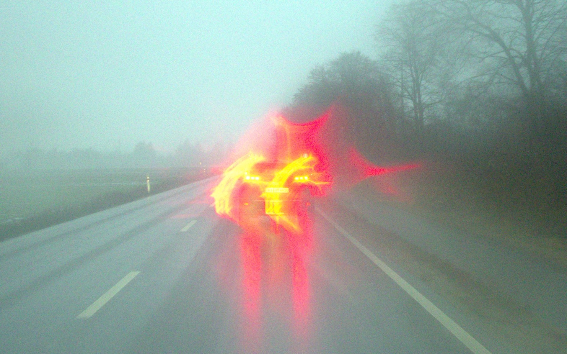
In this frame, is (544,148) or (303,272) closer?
(303,272)

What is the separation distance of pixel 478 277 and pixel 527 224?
12.2 metres

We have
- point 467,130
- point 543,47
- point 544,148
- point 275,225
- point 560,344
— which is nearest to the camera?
point 560,344

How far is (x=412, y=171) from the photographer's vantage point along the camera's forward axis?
47.5 meters

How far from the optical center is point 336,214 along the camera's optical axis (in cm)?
2207

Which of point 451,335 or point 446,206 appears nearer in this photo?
point 451,335

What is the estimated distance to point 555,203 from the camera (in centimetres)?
2280

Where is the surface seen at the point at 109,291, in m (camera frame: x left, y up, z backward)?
(1.86, -1.26, -10.91)

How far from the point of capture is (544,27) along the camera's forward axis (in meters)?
39.3

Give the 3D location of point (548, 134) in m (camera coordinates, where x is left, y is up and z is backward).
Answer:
(-6.14, 0.89, -23.31)

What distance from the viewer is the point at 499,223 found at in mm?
26220

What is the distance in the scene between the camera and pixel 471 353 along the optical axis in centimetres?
852

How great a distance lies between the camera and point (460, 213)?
31951 mm

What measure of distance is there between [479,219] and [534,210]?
16.3 feet

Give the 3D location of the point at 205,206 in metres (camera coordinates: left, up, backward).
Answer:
(1.66, -0.72, -22.21)

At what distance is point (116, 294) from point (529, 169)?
1744 cm

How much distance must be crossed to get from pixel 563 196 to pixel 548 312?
11.8m

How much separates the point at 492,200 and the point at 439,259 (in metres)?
13.2

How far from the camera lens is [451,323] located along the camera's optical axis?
9.65 metres

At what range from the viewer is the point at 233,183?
72.7 ft

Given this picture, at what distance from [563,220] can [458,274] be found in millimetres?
8756

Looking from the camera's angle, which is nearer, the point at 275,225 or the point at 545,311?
the point at 545,311

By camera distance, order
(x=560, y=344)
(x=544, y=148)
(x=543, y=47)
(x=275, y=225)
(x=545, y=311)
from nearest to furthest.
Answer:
(x=560, y=344) < (x=545, y=311) < (x=275, y=225) < (x=544, y=148) < (x=543, y=47)
